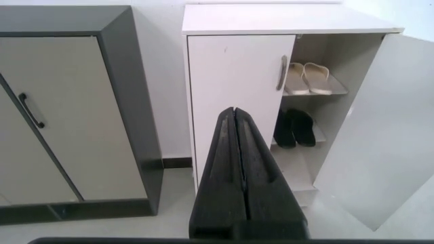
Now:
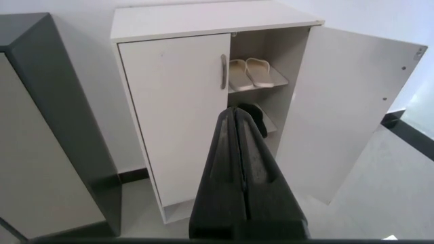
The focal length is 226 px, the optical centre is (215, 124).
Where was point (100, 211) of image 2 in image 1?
[144, 189]
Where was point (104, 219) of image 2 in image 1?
[146, 197]
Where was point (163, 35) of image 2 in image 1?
[230, 31]
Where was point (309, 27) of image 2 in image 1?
[384, 34]
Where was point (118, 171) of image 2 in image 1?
[162, 156]
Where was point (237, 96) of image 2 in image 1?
[289, 100]
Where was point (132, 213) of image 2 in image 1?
[170, 198]
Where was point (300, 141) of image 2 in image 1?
[352, 156]
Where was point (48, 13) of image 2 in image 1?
[129, 6]
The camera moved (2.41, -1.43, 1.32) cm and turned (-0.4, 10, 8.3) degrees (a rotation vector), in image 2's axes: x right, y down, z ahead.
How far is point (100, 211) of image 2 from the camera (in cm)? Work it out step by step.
In image 1: (144, 189)
Lens distortion: small
With the camera's turn undone = (144, 189) rotated by (0.4, -10, -8.3) degrees = (109, 205)
Disparity in x = 109 − 100 = 9 px, too small to triangulate
Depth ≈ 70.6 cm
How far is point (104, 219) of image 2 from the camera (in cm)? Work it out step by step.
In image 1: (146, 197)
Lens distortion: small
With the camera's turn undone = (146, 197) rotated by (0.4, -10, -8.3) degrees = (113, 213)
Disparity in x = 113 − 104 = 9 px, too small to triangulate
Depth ≈ 74.0 cm
